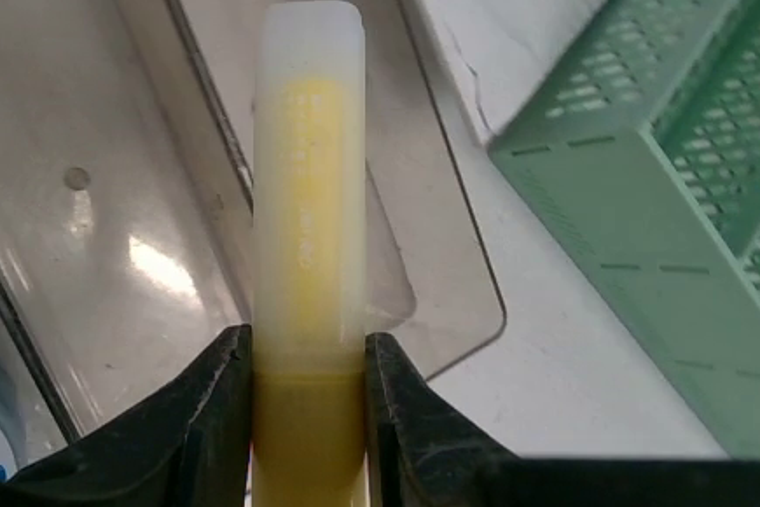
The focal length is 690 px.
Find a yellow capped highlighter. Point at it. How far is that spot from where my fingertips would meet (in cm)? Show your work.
Where the fingertips would meet: at (311, 346), depth: about 14.9 cm
Yellow capped highlighter: at (310, 158), depth: about 13.8 cm
Forward = object depth - fingertip depth = 13.8 - 14.9 = -1.1 cm
Right of the fingertips: about 0.0 cm
Down from the fingertips: about -3.9 cm
Straight-line distance = sqrt(forward^2 + right^2 + down^2) = sqrt((-1.1)^2 + 0.0^2 + (-3.9)^2) = 4.1 cm
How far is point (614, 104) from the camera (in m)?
0.28
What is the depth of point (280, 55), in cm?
14.1
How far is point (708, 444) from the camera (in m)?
0.42
